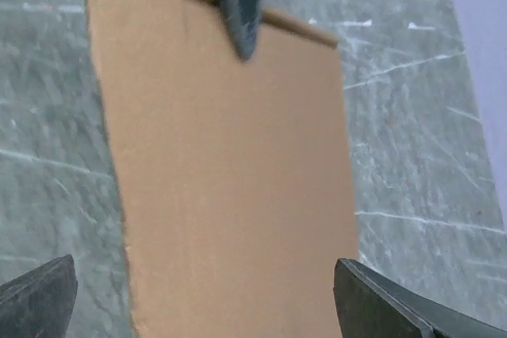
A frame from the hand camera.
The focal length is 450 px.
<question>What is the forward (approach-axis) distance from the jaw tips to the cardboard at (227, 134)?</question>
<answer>About 120 millimetres along the axis.</answer>
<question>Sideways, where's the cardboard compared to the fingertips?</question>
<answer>Roughly 9 millimetres right.</answer>
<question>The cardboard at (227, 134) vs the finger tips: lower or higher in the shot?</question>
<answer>The cardboard at (227, 134) is higher in the shot.</answer>
